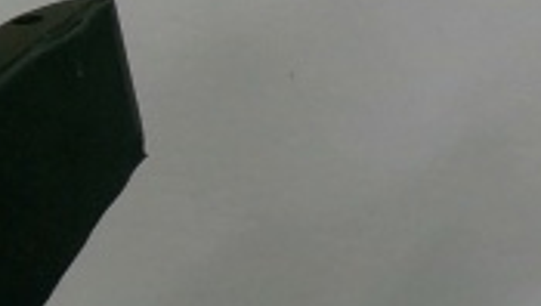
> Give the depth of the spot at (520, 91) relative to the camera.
Around 19.1 centimeters.
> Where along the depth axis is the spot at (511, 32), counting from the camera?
About 20.1 centimeters.
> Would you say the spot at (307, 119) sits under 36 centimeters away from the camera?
yep
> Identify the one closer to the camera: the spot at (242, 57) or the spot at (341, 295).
The spot at (341, 295), I think.
